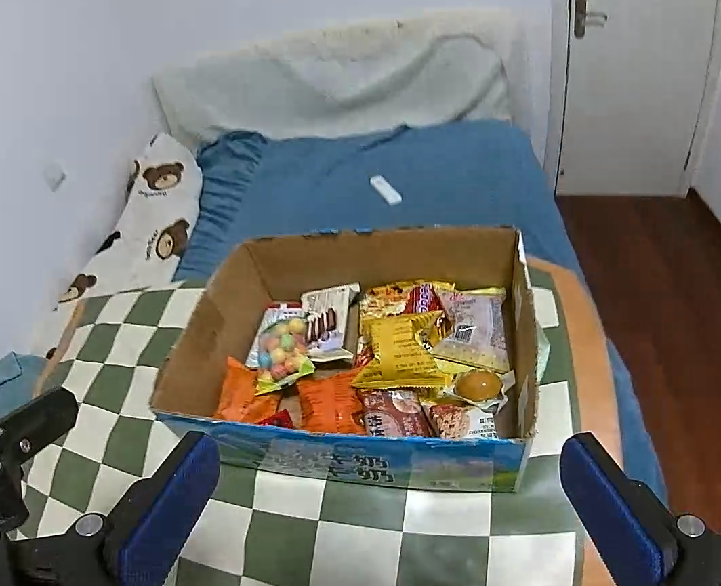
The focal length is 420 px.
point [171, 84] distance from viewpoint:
147.4 cm
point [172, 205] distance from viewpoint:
130.0 cm
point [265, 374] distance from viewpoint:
42.6 cm
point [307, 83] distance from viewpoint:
146.9 cm
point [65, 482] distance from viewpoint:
41.2 cm
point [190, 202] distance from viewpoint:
134.9 cm
